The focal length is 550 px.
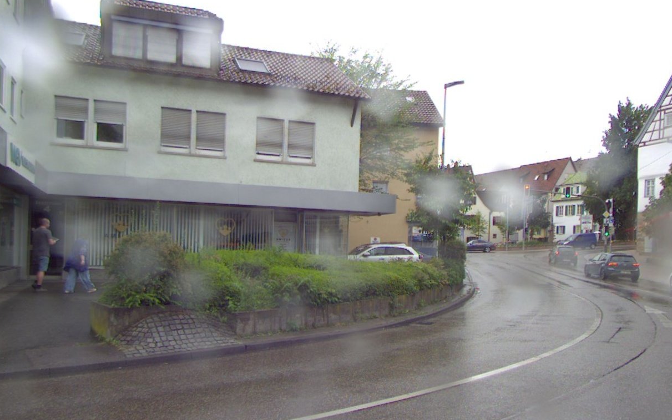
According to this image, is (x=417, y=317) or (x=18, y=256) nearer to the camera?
(x=417, y=317)

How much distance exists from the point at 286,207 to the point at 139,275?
11732 millimetres

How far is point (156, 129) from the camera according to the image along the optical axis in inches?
717

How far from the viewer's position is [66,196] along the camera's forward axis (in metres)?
17.1

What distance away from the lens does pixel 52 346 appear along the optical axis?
7.85 metres

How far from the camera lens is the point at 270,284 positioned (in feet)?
34.0

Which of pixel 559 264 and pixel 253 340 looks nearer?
pixel 253 340

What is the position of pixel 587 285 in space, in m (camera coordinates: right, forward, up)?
(9.82, 21.72, -2.87)

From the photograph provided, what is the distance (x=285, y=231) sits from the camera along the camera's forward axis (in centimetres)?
2044

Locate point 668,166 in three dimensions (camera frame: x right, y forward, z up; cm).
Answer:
(2475, 4243, 308)

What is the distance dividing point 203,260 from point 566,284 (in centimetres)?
1705

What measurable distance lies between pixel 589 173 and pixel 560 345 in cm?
7460

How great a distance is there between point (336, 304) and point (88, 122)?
10957 millimetres

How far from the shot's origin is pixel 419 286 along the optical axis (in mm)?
14995

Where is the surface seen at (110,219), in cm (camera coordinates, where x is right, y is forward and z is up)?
(-739, 1753, -30)

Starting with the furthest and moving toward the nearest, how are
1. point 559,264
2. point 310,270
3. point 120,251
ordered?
point 559,264
point 310,270
point 120,251

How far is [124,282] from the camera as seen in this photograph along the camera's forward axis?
28.9 feet

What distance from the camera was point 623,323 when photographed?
38.3 feet

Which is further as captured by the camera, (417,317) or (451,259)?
(451,259)

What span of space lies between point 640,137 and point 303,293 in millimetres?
53812

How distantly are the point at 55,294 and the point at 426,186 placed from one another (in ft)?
38.9

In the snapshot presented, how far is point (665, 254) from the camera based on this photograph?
41.1m

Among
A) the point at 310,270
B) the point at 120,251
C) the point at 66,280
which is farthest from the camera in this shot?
the point at 66,280
